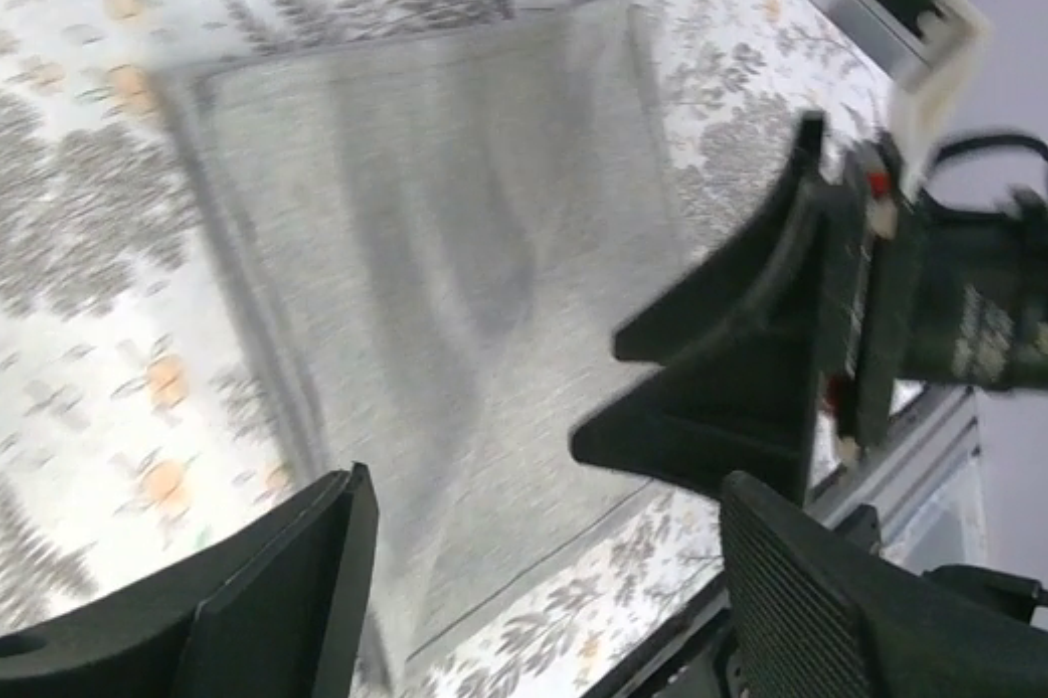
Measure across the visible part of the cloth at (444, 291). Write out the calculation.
Actual size ≈ 25.2 cm
Endpoints: (400, 40), (501, 608)
Size in the image = √((501 - 400)² + (608 - 40)²) = 577 px
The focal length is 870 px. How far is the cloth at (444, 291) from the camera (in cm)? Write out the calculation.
Depth = focal length × actual size / size in the image = 870 × 25.2 / 577 = 38.0 cm
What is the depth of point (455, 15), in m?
0.369
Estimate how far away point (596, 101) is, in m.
0.428
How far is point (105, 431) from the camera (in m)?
0.280
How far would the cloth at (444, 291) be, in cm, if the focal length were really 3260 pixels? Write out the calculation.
Depth = focal length × actual size / size in the image = 3260 × 25.2 / 577 = 142.4 cm
